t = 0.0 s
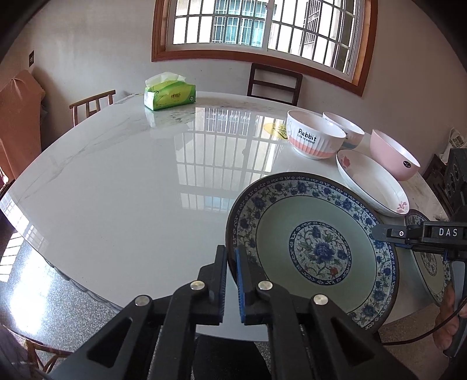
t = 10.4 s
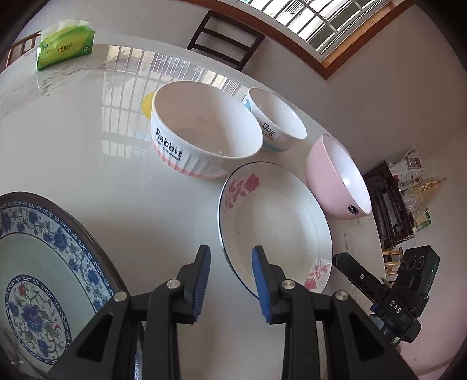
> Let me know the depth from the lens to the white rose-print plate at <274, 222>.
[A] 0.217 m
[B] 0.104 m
A
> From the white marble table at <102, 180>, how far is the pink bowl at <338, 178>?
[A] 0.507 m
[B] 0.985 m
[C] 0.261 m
C
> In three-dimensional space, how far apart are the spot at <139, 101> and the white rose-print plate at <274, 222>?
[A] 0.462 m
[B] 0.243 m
B
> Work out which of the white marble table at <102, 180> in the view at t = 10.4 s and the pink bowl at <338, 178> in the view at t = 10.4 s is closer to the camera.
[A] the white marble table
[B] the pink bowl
A
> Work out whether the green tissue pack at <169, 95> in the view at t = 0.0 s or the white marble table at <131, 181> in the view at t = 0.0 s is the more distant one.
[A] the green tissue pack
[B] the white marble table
A
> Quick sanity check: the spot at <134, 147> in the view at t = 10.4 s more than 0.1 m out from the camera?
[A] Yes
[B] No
A
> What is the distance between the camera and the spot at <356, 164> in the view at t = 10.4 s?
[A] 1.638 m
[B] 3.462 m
A
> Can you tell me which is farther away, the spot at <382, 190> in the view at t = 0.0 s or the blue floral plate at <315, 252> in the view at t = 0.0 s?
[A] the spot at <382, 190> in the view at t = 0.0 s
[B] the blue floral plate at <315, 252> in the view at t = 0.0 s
A
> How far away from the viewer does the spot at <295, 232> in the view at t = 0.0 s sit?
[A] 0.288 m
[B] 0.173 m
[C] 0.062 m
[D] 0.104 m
B
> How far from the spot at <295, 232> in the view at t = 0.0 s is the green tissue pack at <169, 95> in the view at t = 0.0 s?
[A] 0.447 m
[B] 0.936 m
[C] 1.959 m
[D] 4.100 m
A
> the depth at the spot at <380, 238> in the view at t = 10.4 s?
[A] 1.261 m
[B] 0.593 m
A
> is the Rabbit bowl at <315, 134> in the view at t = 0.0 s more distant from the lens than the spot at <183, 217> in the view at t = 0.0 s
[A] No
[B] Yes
B
